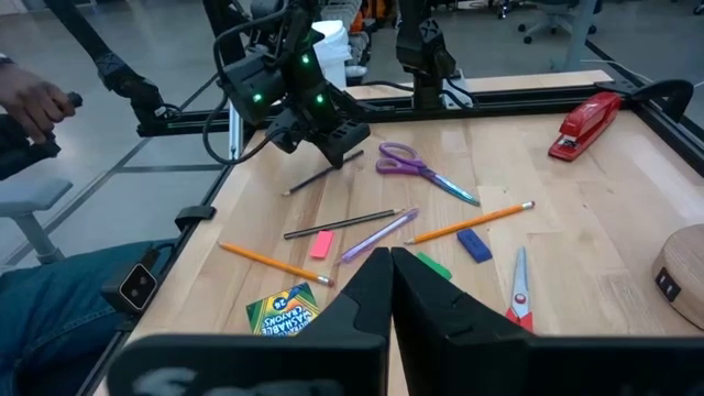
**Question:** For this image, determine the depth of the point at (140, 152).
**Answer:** 253.4 cm.

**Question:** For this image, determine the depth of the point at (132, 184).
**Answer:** 221.3 cm.

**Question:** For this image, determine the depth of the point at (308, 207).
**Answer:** 53.9 cm.

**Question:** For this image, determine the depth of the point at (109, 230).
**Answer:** 189.3 cm.

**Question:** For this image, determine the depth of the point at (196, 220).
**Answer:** 54.6 cm.

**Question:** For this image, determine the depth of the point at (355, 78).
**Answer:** 269.4 cm.

